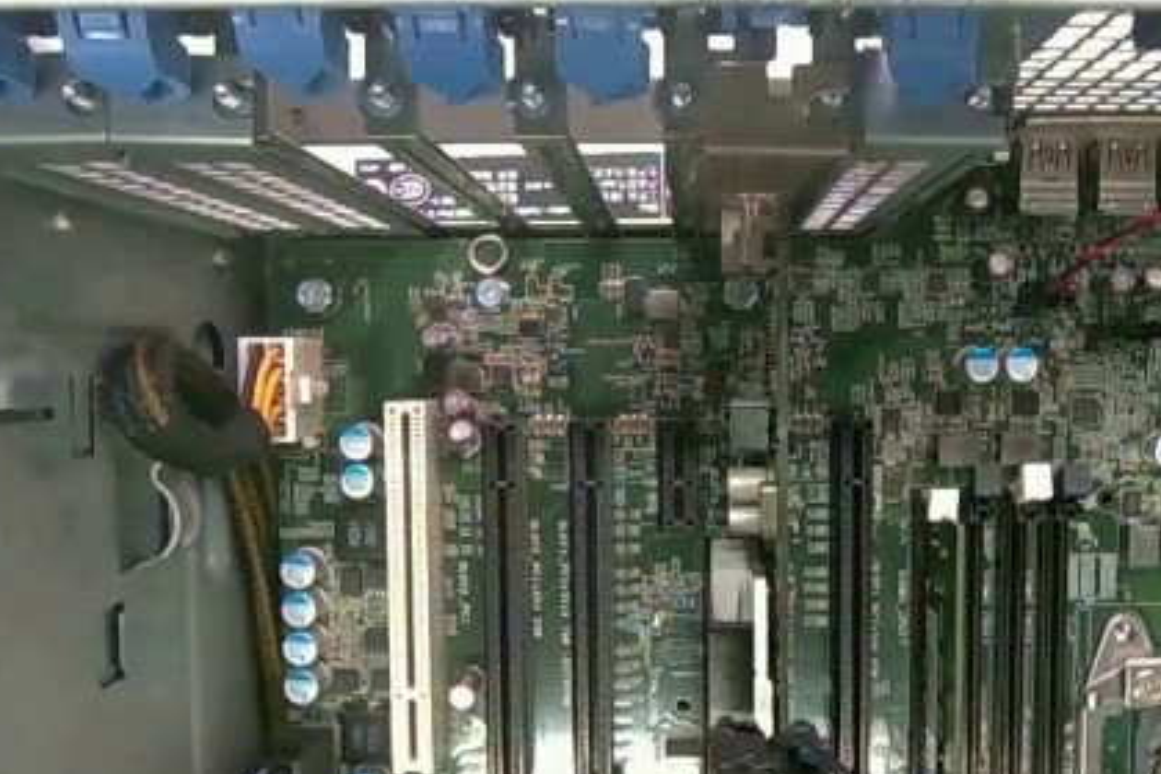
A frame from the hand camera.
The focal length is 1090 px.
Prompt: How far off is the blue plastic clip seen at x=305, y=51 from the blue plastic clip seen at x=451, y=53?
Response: 19 millimeters

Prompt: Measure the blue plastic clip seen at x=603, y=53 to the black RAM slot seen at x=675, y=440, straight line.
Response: 129 millimeters

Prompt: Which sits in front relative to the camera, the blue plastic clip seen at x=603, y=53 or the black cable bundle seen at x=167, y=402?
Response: the blue plastic clip

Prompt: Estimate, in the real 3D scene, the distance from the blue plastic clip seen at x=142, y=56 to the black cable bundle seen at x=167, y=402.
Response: 77 millimeters

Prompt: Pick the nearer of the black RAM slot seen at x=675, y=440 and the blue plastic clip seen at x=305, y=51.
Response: the blue plastic clip

